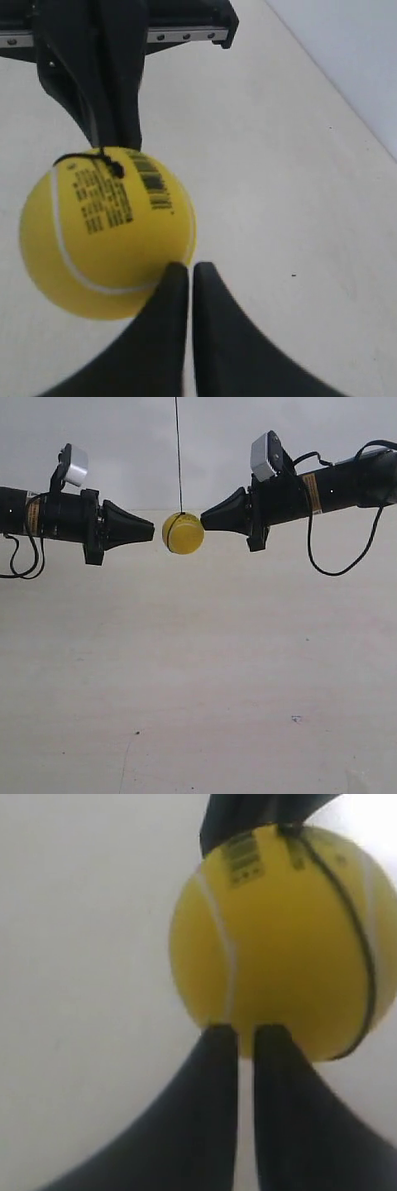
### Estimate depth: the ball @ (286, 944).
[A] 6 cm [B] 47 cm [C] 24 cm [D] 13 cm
[D]

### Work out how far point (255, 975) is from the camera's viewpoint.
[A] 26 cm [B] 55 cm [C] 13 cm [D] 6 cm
[C]

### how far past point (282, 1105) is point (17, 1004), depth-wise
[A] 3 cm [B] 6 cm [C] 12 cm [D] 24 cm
[D]

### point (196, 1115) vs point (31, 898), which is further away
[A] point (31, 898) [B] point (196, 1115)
[A]

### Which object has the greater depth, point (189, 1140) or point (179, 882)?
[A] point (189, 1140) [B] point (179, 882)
[B]

